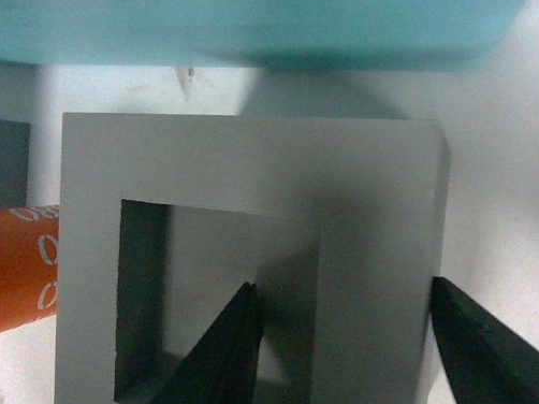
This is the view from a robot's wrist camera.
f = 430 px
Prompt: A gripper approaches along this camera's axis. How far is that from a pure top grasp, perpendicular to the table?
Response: roughly 24°

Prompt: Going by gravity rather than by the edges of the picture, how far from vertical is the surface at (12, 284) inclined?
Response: roughly 0°

